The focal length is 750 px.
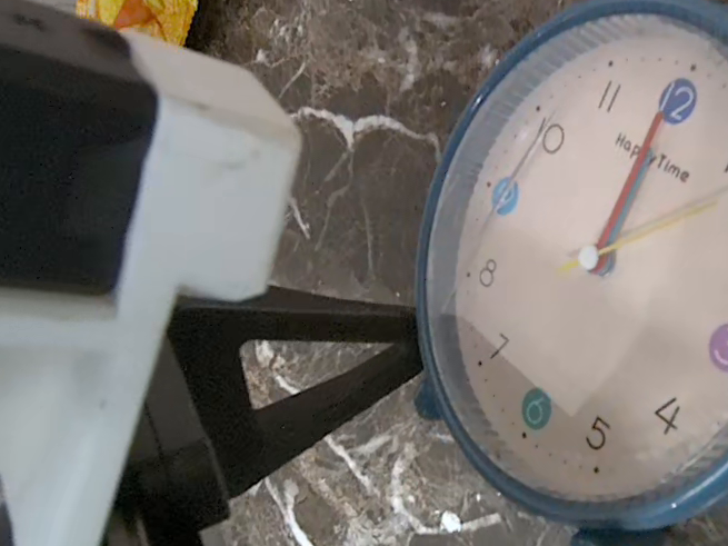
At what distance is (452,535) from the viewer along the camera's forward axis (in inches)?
9.99

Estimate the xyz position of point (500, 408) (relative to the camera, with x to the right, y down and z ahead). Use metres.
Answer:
(0.039, 0.035, 0.205)

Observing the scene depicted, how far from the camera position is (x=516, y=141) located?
0.212 meters

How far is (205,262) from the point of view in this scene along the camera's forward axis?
119 millimetres

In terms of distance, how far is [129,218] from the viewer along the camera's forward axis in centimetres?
11.3

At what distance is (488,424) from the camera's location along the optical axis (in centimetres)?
20.6

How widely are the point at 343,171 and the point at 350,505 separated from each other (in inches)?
5.02

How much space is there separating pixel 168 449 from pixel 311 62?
9.15 inches

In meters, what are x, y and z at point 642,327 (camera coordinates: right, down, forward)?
(0.067, 0.012, 0.170)

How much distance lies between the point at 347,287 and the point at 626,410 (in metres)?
0.163

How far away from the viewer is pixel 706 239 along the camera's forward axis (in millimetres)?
160

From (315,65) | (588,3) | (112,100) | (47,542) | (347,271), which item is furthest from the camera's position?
(315,65)

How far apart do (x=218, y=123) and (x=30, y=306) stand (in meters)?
0.033

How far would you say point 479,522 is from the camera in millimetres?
245

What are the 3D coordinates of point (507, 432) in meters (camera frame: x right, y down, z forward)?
(0.040, 0.041, 0.202)

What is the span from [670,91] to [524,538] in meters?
0.136

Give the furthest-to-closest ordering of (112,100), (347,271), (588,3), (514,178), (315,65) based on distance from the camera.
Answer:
(315,65)
(347,271)
(514,178)
(588,3)
(112,100)

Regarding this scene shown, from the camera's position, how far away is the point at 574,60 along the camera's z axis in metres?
0.199

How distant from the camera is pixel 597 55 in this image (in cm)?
19.3

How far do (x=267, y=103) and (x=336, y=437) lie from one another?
212 mm

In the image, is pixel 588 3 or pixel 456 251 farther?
pixel 456 251

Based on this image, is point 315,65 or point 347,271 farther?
point 315,65

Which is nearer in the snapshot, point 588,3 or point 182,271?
point 182,271
